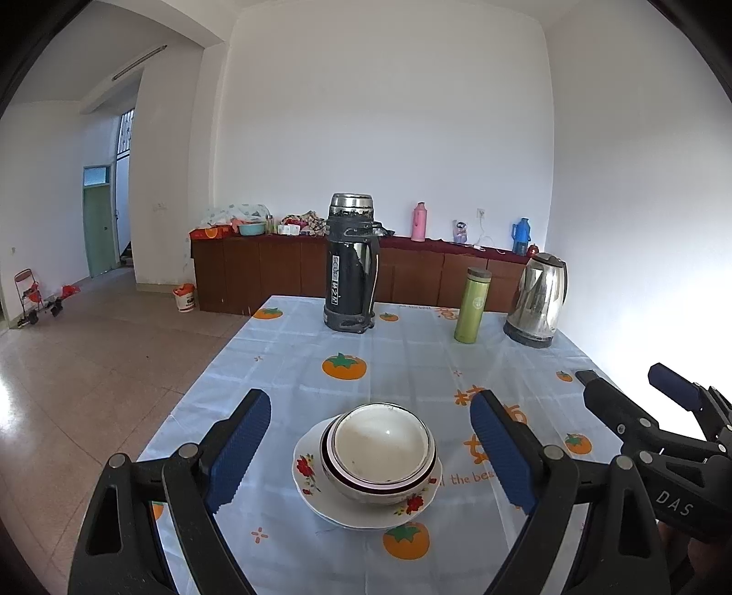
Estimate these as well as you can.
[INFO] the spot at pixel (204, 170) distance from lens: 2.39 metres.
[INFO] the spot at pixel (345, 372) distance from lens: 0.54 metres.
[INFO] the spot at pixel (285, 135) distance from lens: 2.29 metres.
